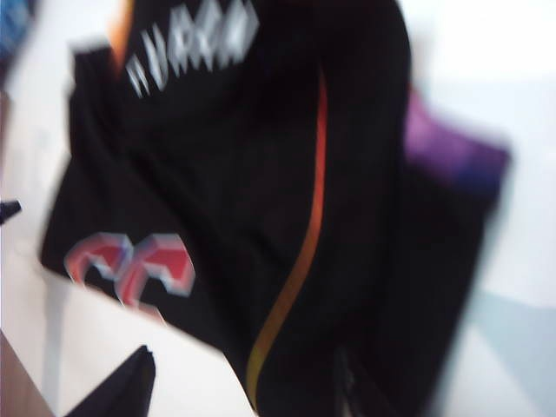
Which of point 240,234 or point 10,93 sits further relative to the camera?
point 10,93

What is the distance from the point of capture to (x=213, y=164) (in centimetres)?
25.9

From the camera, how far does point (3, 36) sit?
60.9 cm

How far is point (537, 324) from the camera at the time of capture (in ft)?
0.45

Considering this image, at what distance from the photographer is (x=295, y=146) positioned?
0.696 ft

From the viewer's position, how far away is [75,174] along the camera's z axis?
0.39m

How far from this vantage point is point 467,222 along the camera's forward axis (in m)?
0.15

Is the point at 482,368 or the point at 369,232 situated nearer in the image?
the point at 482,368

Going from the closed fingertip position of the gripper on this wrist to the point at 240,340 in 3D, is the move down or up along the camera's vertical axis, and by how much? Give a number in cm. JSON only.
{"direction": "down", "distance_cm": 4.0}

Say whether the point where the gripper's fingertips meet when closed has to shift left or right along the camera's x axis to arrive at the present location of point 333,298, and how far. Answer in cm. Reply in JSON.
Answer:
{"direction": "right", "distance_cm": 3.3}

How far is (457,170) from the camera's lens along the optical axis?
16.0 cm

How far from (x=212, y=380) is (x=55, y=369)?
30.2 cm

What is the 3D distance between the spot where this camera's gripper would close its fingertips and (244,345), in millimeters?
136

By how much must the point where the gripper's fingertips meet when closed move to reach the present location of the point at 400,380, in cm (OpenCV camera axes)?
(5.8, 3.6, 7.2)

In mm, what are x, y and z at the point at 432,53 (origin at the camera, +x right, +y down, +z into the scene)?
(66, -68, 175)

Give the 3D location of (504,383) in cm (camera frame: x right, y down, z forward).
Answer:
(7.9, 6.3, 14.1)

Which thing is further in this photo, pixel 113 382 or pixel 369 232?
pixel 369 232

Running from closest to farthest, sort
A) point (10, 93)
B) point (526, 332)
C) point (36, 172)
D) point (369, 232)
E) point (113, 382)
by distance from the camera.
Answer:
point (113, 382)
point (526, 332)
point (369, 232)
point (36, 172)
point (10, 93)

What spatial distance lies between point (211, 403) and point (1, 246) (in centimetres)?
59.5

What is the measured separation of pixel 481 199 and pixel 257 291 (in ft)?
0.41

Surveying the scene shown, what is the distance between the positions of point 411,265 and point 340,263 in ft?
0.11

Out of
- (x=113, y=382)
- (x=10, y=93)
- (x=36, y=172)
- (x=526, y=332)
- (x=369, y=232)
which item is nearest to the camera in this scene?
(x=113, y=382)

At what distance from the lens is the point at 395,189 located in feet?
0.58

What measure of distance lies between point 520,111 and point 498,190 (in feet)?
0.10

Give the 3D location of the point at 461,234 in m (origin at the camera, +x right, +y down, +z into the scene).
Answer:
(0.070, 0.011, 0.156)

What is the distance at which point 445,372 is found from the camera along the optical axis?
0.510 feet

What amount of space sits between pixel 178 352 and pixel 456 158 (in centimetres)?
22.7
